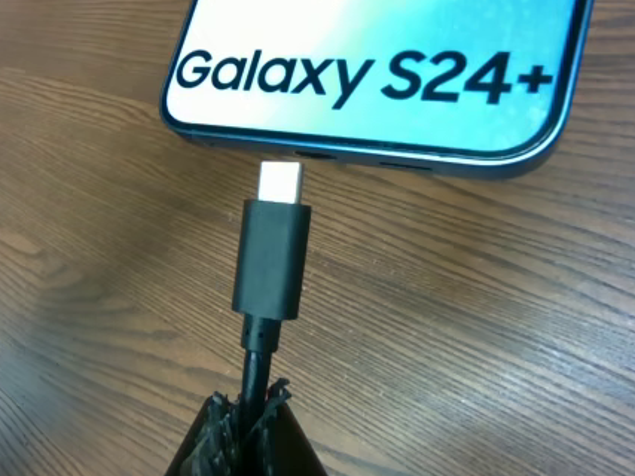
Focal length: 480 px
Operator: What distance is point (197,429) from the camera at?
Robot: 7.5 centimeters
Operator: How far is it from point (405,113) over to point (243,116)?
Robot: 3.1 centimeters
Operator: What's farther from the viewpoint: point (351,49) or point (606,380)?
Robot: Point (606,380)
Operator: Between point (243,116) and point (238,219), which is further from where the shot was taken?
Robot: Point (238,219)
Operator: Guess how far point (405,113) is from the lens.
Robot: 8.2 centimeters
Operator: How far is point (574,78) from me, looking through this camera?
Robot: 7.6 centimeters
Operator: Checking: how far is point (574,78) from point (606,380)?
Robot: 21.4 centimeters
